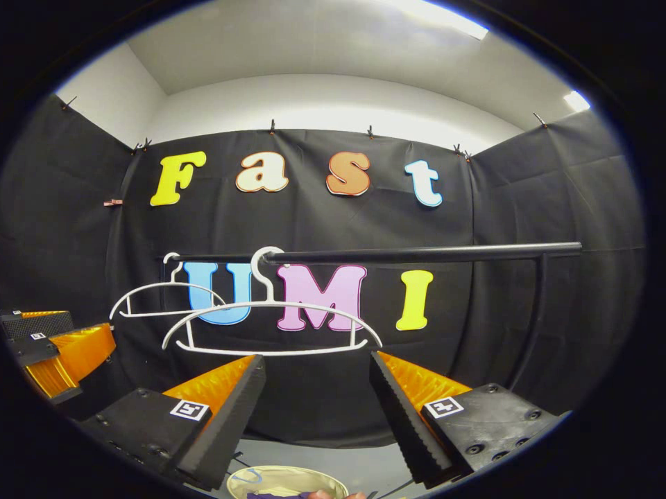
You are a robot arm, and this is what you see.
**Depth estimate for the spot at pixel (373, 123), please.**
47.7 inches

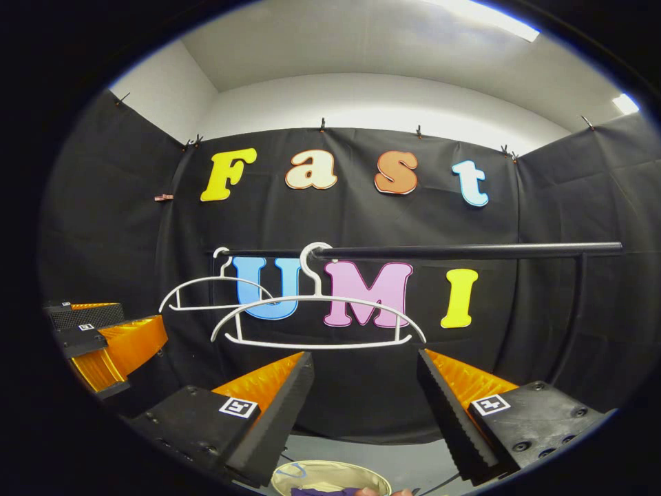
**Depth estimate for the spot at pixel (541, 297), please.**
25.4 inches

